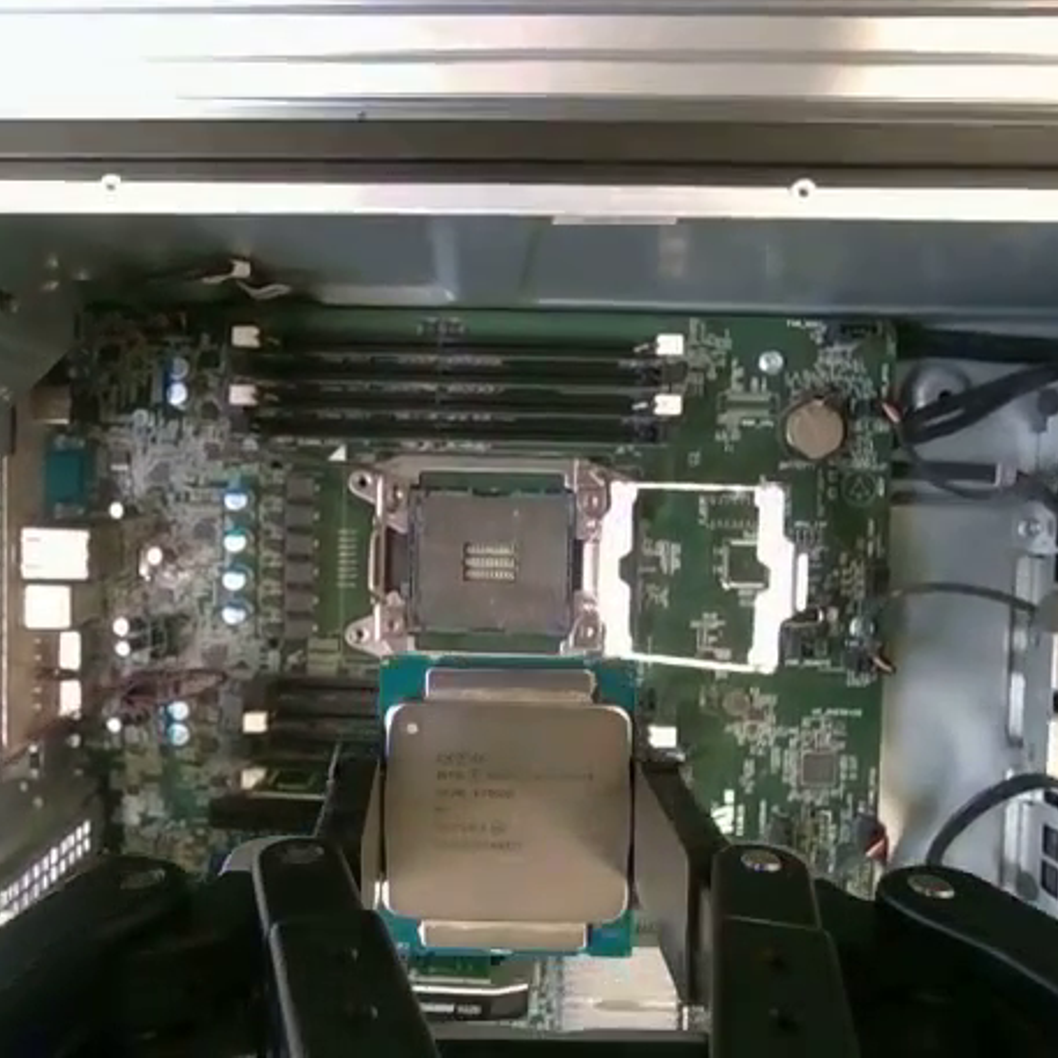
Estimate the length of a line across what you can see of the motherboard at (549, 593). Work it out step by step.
Actual span ≈ 27.8 cm
Endpoints: (108, 583), (874, 602)
Span in pixels = √((874 − 108)² + (602 − 583)²) = 766 px
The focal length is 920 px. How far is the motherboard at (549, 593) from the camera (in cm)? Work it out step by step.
Distance = focal length × actual span / span in pixels = 920 × 27.8 / 766 = 33.4 cm
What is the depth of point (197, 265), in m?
0.28
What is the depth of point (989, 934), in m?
0.10
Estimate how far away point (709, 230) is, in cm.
22.7
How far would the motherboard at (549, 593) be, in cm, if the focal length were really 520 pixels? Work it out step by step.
Distance = focal length × actual span / span in pixels = 520 × 27.8 / 766 = 18.9 cm
